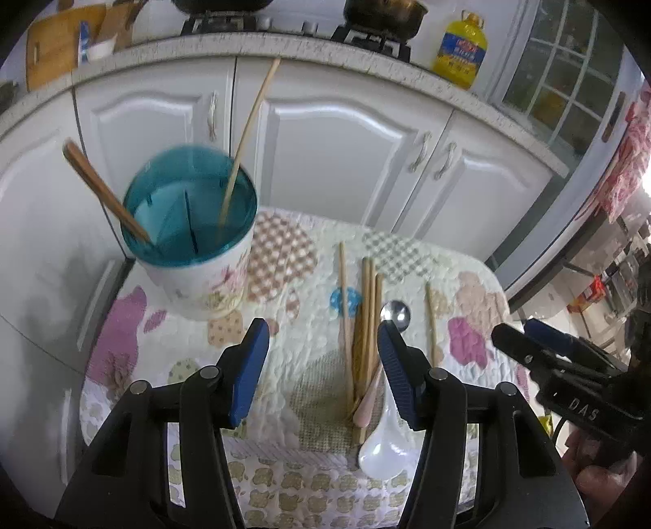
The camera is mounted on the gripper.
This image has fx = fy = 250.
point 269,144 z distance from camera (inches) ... 18.6
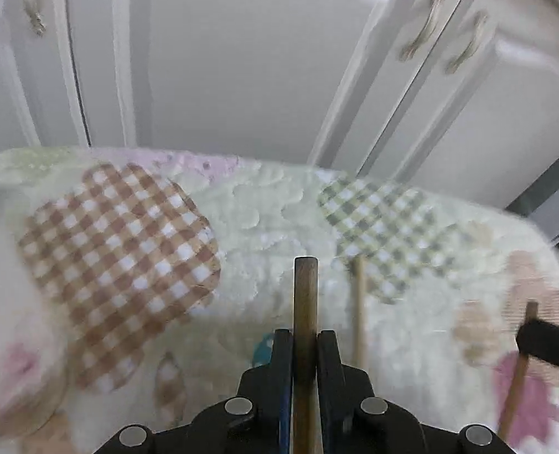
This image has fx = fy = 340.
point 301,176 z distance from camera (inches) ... 9.5
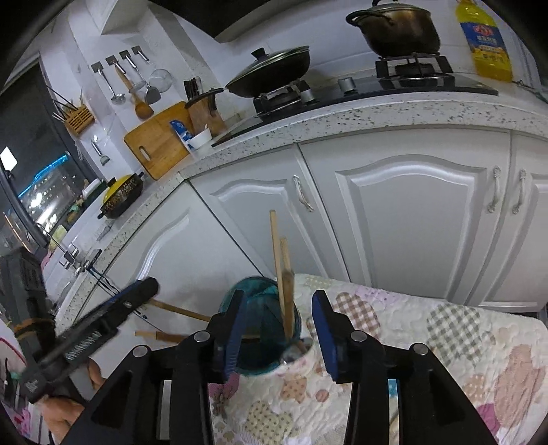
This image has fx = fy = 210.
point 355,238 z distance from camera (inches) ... 21.1
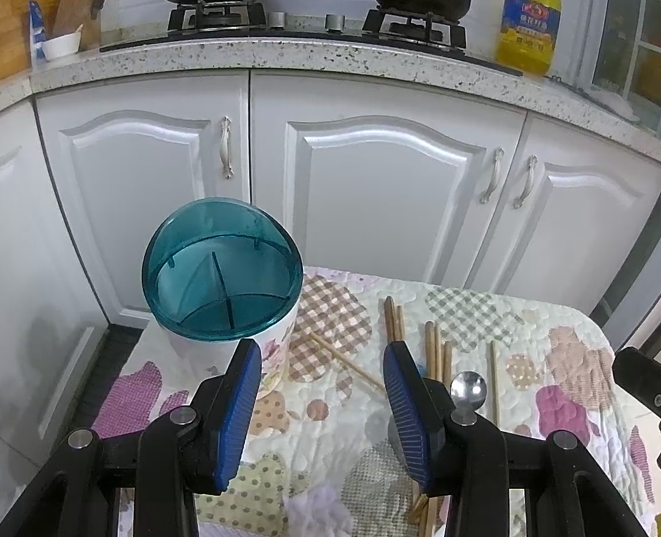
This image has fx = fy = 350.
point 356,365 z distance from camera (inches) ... 13.2
